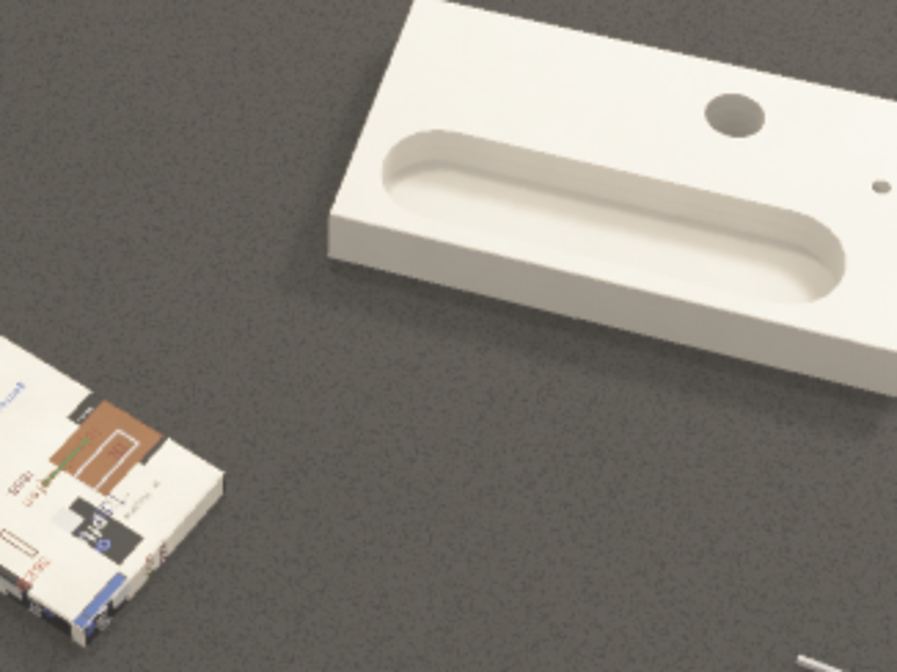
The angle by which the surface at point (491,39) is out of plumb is 90 degrees.
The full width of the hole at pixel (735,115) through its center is 2.2 cm.
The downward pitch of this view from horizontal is 53 degrees.
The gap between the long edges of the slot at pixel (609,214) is 4.2 cm.
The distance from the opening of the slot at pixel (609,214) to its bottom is 1.6 cm.
